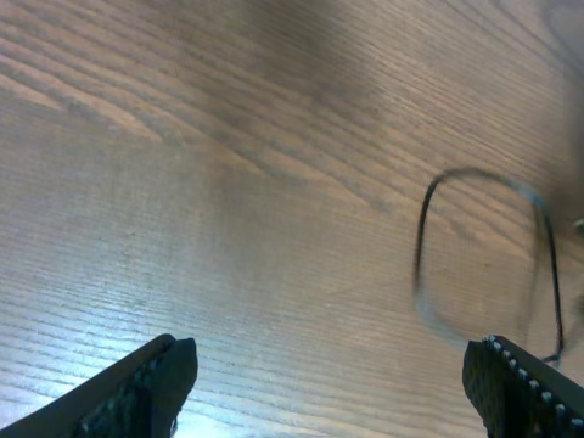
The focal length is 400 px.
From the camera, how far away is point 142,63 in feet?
0.919

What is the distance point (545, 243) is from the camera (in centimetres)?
36.2

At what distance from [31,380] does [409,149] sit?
31.3 centimetres

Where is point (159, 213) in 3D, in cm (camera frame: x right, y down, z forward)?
(-9.0, -0.4, 28.1)

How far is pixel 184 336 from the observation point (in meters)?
0.283

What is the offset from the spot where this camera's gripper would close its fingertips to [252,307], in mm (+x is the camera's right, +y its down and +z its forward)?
(-37, 31, 200)

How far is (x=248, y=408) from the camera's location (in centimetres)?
29.3

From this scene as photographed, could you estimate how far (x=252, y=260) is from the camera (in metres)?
0.295

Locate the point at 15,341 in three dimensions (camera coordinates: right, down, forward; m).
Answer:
(-0.170, 0.075, 0.260)

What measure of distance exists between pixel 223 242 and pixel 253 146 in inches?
2.91

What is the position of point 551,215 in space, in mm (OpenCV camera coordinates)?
(256, -3, 365)

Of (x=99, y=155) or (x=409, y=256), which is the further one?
(x=409, y=256)

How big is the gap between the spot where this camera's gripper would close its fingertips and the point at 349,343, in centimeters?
23.0

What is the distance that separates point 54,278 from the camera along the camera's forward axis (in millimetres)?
265

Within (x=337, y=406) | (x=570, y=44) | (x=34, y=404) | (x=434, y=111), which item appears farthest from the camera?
(x=570, y=44)

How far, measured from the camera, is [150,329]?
278 mm

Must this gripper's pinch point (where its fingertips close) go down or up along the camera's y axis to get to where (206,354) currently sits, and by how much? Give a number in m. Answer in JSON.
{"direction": "down", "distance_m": 0.062}

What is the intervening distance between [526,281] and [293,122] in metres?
0.264

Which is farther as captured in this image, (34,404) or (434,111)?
(434,111)

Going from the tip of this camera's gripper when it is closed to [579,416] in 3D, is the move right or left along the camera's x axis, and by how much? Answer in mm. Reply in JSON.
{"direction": "right", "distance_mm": 35}

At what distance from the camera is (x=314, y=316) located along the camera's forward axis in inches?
12.03

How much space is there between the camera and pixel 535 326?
357mm

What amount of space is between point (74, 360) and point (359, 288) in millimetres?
202

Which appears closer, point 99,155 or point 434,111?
point 99,155

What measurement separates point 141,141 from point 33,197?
0.240 feet

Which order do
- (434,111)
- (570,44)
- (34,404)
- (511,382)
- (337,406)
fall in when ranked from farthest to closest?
(570,44)
(434,111)
(337,406)
(34,404)
(511,382)

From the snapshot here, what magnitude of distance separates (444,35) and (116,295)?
33.6cm
